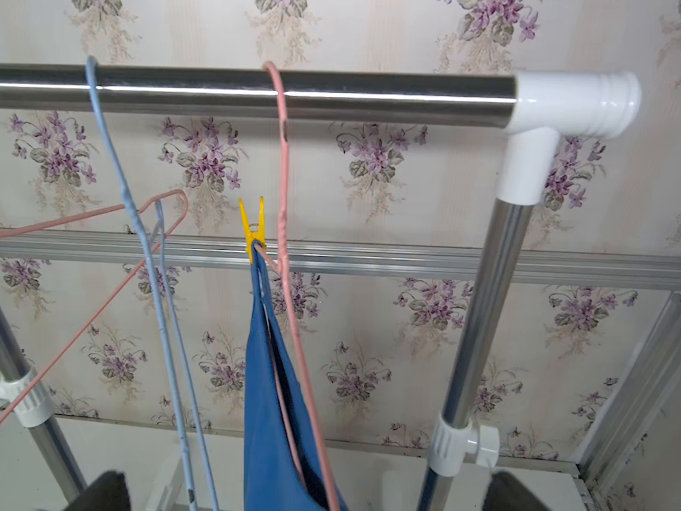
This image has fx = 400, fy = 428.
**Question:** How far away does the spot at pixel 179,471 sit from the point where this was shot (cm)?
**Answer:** Approx. 65.3 centimetres.

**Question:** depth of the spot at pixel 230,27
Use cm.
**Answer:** Approx. 46.7 centimetres.

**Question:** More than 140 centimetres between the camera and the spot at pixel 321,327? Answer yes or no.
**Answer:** No.

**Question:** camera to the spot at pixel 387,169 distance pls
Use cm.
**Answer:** Approx. 54.5 centimetres.

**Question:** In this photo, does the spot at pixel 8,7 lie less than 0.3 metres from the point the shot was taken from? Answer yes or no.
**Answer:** No.

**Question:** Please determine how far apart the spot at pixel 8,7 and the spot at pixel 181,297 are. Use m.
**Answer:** Approx. 0.415 metres.

